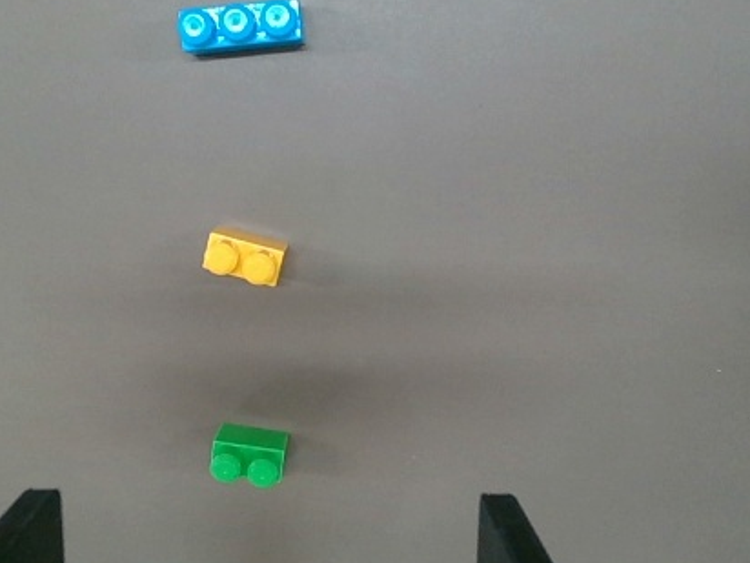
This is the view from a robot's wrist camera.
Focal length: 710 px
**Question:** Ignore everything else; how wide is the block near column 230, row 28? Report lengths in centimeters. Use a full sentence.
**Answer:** In reality, the block near column 230, row 28 is 3.6 cm wide.

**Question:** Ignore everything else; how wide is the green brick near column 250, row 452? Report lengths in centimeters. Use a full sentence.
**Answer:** In reality, the green brick near column 250, row 452 is 4.3 cm wide.

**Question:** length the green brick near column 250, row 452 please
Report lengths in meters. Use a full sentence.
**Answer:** The overall length of the green brick near column 250, row 452 works out to 0.063 m.

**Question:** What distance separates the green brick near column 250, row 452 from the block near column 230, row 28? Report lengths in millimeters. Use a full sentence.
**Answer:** The Euclidean distance from the green brick near column 250, row 452 to the block near column 230, row 28 measures 351 mm.

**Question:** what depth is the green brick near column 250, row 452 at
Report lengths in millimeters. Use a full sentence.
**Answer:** Relative to the camera, the green brick near column 250, row 452 sits at a depth of 605 mm.

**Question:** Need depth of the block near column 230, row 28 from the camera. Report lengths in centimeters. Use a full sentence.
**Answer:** Looking through the camera, the block near column 230, row 28 is about 54.1 cm away.

